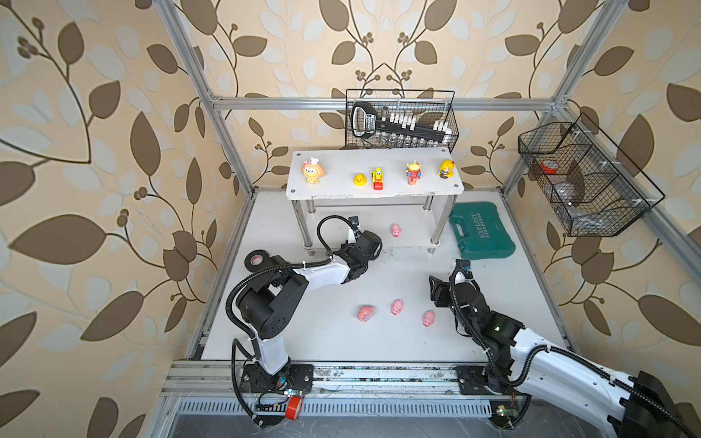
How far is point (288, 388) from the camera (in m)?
0.731
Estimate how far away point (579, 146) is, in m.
0.799
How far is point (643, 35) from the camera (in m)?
0.653
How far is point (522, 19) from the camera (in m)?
0.752
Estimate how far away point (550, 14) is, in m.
0.749
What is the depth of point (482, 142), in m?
1.063
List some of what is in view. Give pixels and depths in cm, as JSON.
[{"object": "large pink pig toy", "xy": [366, 312], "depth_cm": 82.8}, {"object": "alien figure toy", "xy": [413, 172], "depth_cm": 71.9}, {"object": "yellow rubber duck", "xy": [360, 179], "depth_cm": 73.9}, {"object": "orange cat toy", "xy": [312, 171], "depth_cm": 72.5}, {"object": "yellow red toy car", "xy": [377, 174], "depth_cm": 75.0}, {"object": "yellow bear toy", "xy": [446, 171], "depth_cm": 76.0}]
